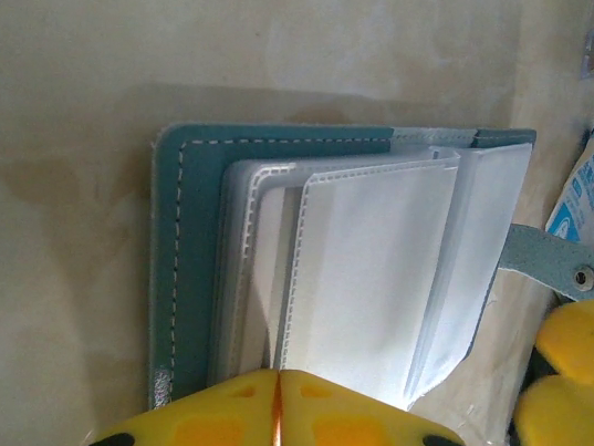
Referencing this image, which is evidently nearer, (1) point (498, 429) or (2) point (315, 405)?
(2) point (315, 405)

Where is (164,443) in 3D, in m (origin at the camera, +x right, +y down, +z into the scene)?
(-0.019, 0.032, 0.061)

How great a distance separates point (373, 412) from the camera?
7.1 cm

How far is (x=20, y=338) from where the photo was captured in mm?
64

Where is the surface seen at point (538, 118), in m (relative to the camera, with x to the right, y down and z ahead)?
(0.106, -0.046, 0.197)

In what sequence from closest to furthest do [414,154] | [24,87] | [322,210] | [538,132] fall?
[24,87], [322,210], [414,154], [538,132]

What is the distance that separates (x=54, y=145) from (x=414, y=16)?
0.094 m

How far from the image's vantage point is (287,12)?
8.5 cm

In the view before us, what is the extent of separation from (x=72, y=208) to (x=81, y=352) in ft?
0.083

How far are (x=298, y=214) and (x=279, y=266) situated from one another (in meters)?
0.011

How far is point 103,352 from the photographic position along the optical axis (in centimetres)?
7.4

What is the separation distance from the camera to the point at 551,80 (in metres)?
0.197

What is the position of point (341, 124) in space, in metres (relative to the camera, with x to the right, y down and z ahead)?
(0.010, -0.023, 0.104)

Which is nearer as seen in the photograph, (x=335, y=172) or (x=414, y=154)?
(x=335, y=172)

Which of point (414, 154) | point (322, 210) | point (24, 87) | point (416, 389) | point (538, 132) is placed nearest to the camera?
point (24, 87)

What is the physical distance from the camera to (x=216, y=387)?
0.079m

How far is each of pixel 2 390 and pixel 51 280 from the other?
18 mm

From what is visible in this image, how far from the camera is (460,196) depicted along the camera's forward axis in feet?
0.432

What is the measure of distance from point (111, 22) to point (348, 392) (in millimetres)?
72

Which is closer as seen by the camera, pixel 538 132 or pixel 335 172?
pixel 335 172

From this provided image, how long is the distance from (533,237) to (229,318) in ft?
0.486

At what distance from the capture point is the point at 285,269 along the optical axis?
0.085 m

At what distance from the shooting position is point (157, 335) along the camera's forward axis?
0.250ft
